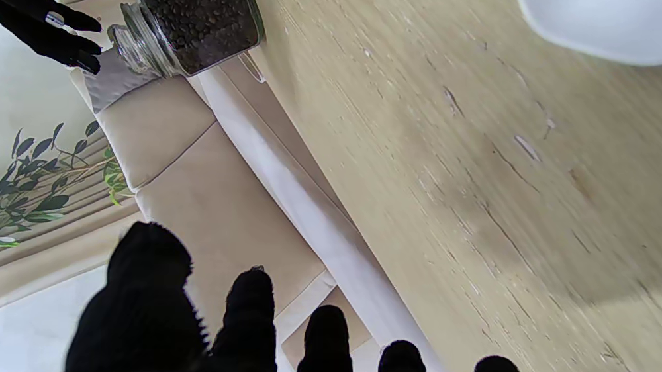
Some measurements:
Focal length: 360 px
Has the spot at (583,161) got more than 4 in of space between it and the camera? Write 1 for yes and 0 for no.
1
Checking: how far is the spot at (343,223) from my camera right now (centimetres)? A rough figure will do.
About 61 cm
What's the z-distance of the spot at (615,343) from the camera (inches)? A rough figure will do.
About 7 in
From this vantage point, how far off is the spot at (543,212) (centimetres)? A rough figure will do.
About 18 cm
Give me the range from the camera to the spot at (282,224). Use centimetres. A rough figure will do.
About 61 cm
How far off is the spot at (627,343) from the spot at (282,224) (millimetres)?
About 502 mm
